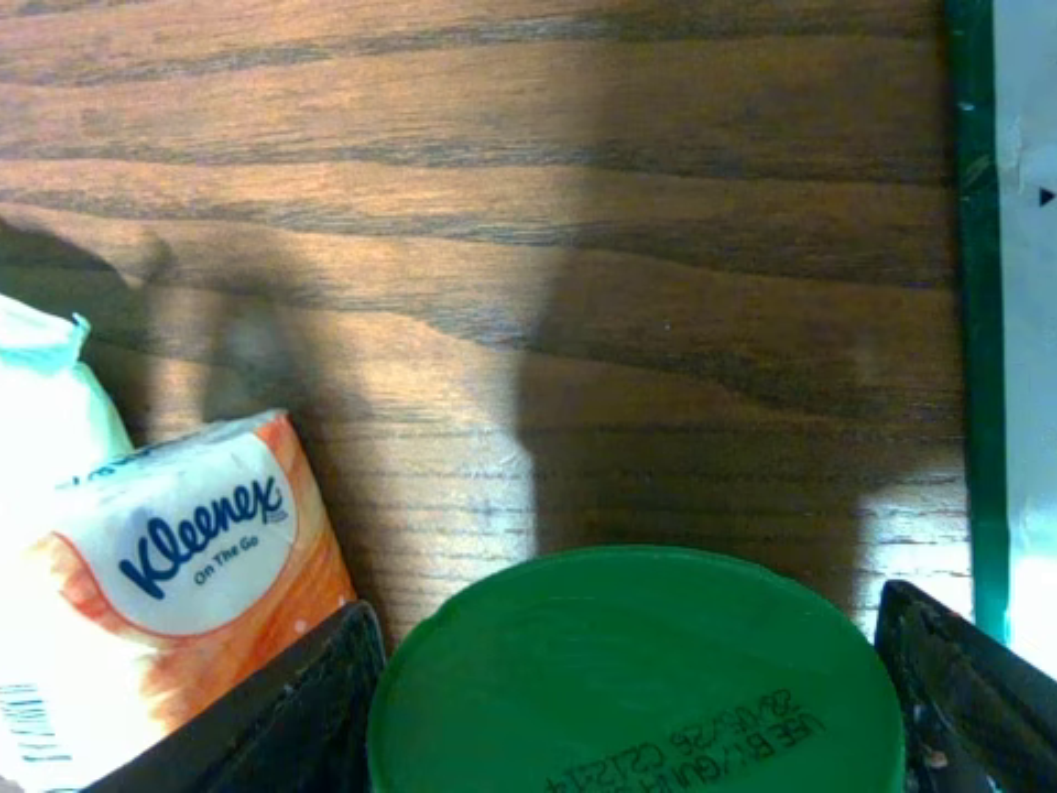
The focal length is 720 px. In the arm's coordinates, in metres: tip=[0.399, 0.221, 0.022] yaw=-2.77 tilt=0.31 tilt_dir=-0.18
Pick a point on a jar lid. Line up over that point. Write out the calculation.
Jar lid: pixel (630, 659)
Where the gripper would land: (610, 655)
Offset right in the image ≈ 0.006 m
Offset up in the image ≈ 0.006 m
Image right, in the arm's axes = (cos(yaw), sin(yaw)) = (cos(-2.77), sin(-2.77)) = (-0.932, -0.363)
Image up, in the arm's axes = (-sin(yaw), cos(yaw)) = (0.363, -0.932)
Move = offset right × image right + offset up × image up = 0.006 × (-0.932, -0.363) + 0.006 × (0.363, -0.932) = (-0.003, -0.008) m
New position = tip + move = (0.399, 0.221) + (-0.003, -0.008) = (0.396, 0.213) m
Length of the move = √((-0.003)² + (-0.008)²) = 0.009 m
Lined up already (within 0.02 m)? 0.009 < 0.02, so yes
